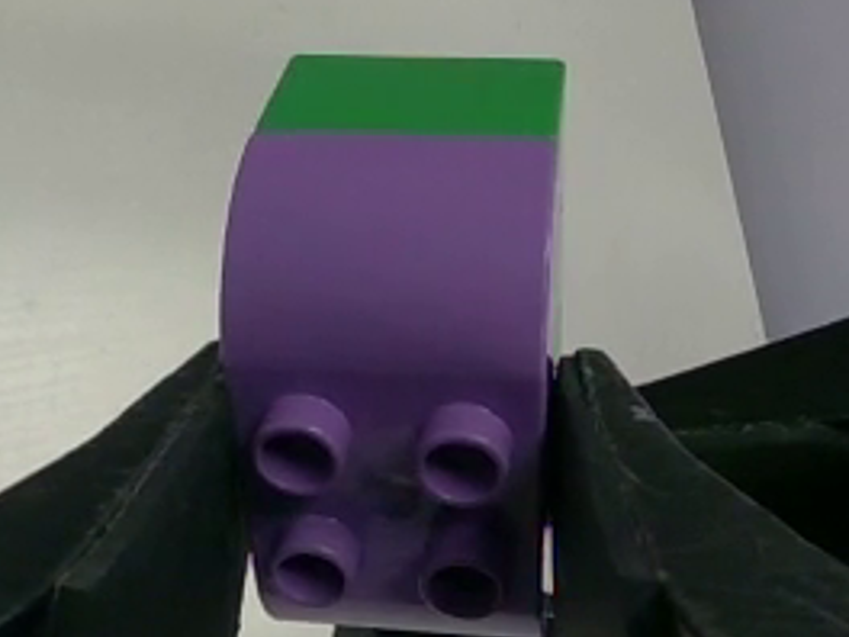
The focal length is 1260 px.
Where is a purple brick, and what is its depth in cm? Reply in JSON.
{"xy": [381, 258], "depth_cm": 11.2}
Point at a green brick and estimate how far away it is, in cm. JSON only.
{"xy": [432, 98], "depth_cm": 12.5}
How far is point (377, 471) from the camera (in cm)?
12.1
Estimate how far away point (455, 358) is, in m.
0.113
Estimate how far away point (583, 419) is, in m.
0.117
